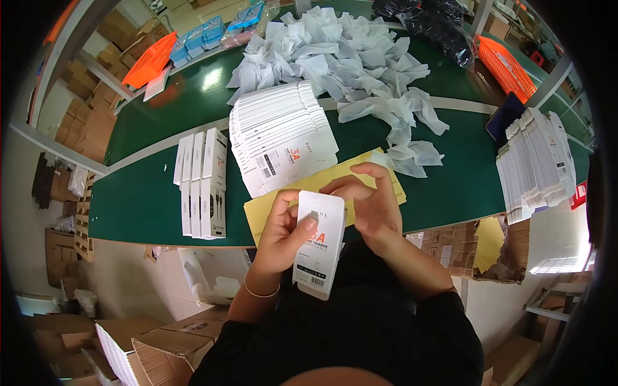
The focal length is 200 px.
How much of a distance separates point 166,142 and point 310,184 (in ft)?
1.53

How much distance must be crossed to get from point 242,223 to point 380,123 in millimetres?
383

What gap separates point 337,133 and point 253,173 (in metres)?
0.20

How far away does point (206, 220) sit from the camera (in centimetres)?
35.7

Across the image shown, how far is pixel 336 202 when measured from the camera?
0.750 ft

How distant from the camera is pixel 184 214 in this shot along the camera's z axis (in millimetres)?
369

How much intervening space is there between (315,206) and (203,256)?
3.587 feet

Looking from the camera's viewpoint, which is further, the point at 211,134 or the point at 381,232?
the point at 211,134

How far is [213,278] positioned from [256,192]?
35.81 inches

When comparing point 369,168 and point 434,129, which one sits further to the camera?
point 434,129

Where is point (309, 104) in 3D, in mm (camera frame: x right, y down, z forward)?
(17, -192, 375)

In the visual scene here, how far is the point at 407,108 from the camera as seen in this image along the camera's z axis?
0.34m

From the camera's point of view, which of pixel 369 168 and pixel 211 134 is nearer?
pixel 369 168

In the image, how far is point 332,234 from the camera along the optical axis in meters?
0.24

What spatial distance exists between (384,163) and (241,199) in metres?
0.31

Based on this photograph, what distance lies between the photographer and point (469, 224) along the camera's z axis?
55.9 centimetres

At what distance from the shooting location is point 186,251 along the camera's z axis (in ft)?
3.39

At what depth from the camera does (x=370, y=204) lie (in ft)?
0.81

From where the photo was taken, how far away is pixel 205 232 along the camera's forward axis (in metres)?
0.35

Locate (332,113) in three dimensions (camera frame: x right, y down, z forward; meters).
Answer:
(0.074, -0.200, 0.436)

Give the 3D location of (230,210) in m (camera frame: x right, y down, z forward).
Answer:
(-0.160, 0.028, 0.425)
